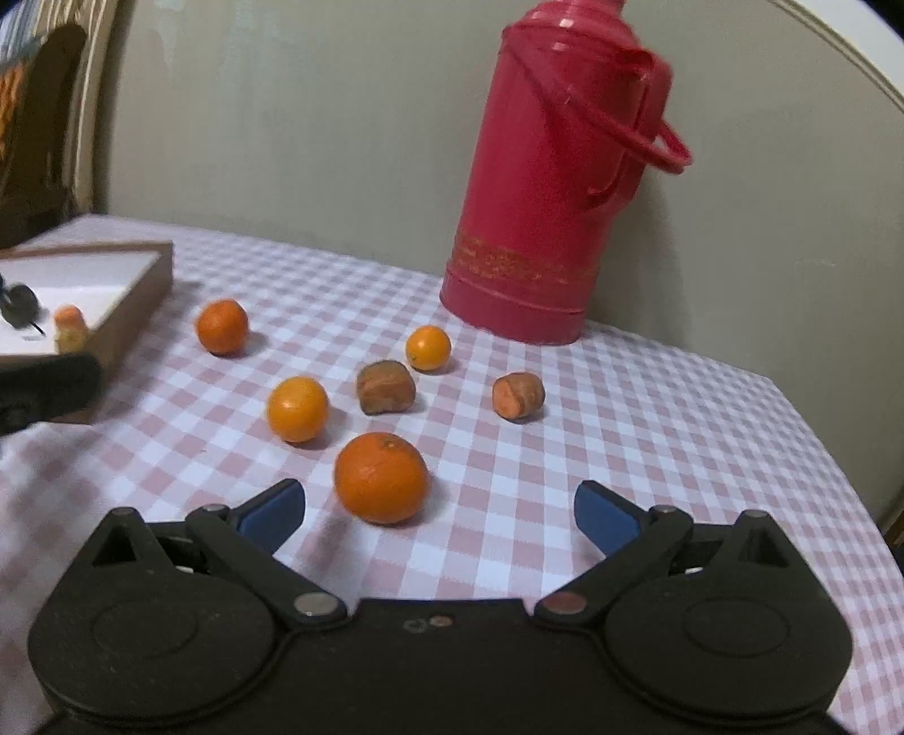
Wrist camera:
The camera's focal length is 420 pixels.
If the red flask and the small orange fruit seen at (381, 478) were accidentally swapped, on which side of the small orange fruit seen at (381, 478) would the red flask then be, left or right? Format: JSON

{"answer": "left"}

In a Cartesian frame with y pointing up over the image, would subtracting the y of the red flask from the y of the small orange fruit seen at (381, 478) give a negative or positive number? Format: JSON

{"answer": "negative"}

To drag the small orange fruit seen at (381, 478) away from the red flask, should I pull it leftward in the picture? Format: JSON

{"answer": "yes"}

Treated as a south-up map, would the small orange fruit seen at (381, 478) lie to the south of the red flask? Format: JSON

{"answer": "no"}

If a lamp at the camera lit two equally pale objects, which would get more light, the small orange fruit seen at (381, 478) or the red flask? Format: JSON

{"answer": "the small orange fruit"}

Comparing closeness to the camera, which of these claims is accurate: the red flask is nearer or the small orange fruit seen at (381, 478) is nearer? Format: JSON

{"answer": "the small orange fruit is nearer"}

